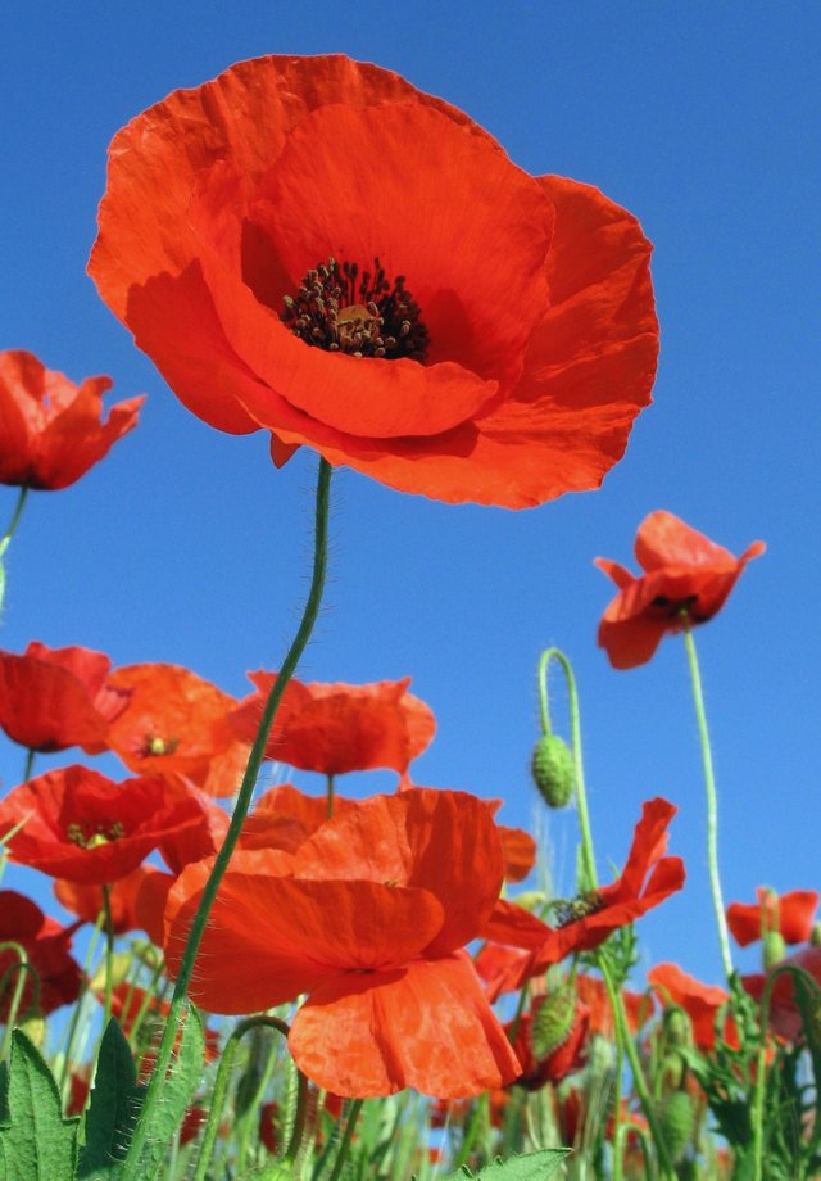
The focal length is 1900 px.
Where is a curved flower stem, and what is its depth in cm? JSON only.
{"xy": [710, 802], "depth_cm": 51.1}
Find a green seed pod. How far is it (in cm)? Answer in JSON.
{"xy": [553, 1021], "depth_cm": 39.7}
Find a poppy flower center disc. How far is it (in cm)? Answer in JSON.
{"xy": [357, 312], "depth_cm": 27.6}
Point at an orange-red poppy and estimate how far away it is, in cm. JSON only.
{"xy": [377, 283], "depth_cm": 27.8}
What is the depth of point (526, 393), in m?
0.27
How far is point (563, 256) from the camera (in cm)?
27.4
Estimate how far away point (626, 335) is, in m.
0.27
